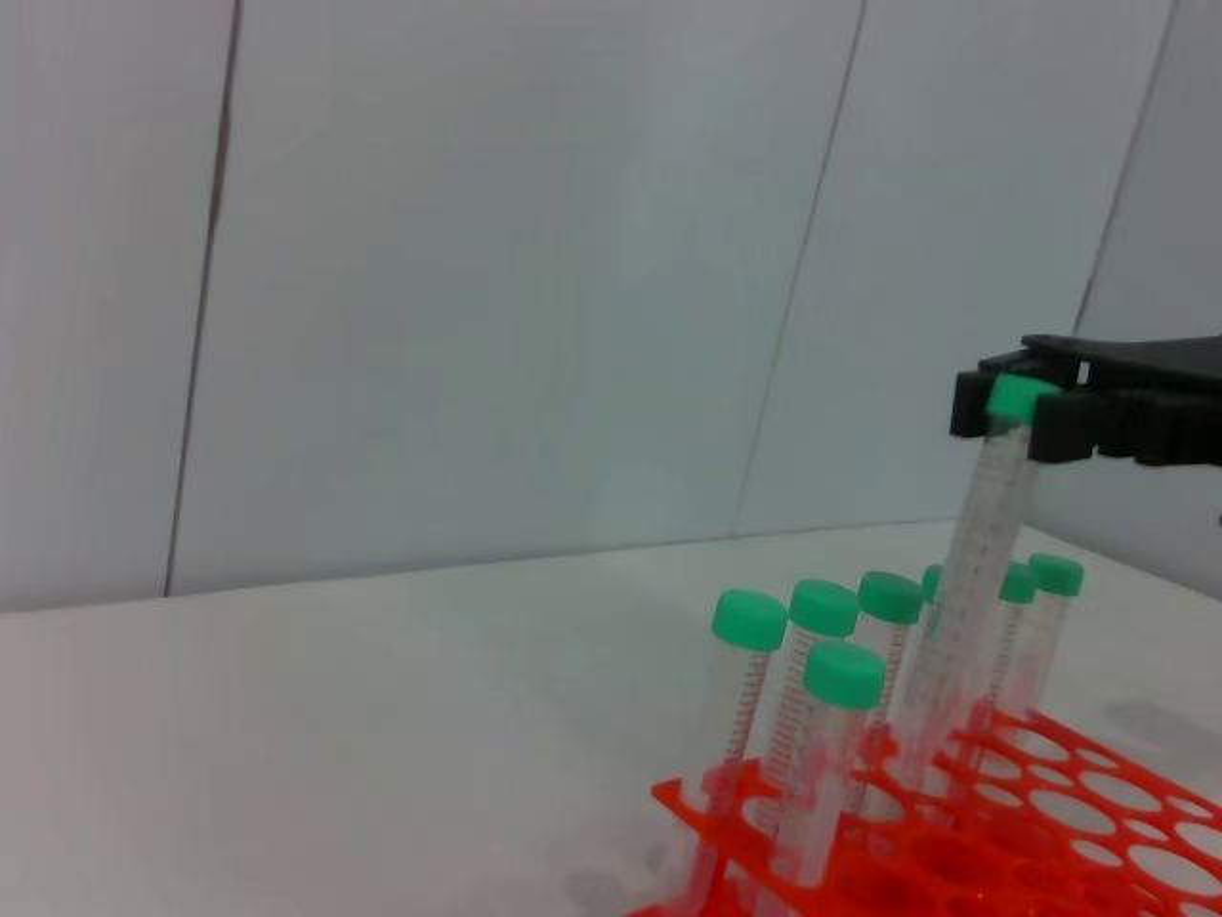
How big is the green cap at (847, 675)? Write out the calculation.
Physical size ≈ 2.0 cm
Opposite edges: (806, 665), (882, 684)
Apparent size = √((882 - 806)² + (684 - 665)²) = 78 px
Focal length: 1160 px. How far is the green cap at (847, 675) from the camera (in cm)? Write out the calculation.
Distance from the camera = focal length × physical size / apparent size = 1160 × 2.0 / 78 = 29.7 cm
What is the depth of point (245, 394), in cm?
53.3
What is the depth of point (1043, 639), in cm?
45.4
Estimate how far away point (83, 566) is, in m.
0.514
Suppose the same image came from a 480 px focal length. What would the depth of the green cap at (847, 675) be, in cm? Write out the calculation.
Distance from the camera = focal length × physical size / apparent size = 480 × 2.0 / 78 = 12.3 cm
